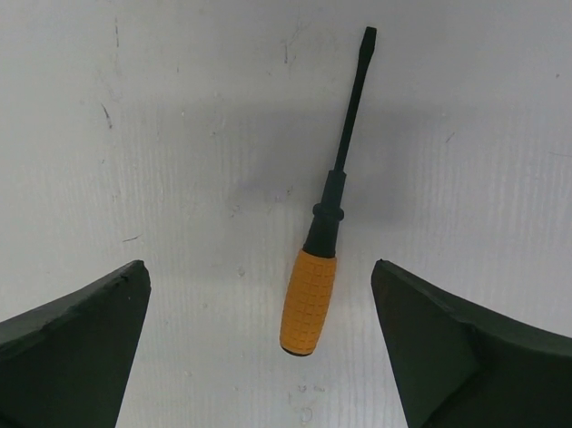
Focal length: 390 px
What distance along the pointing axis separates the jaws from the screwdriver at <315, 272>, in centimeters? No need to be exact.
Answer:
2 cm
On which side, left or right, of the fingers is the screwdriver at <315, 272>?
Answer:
right
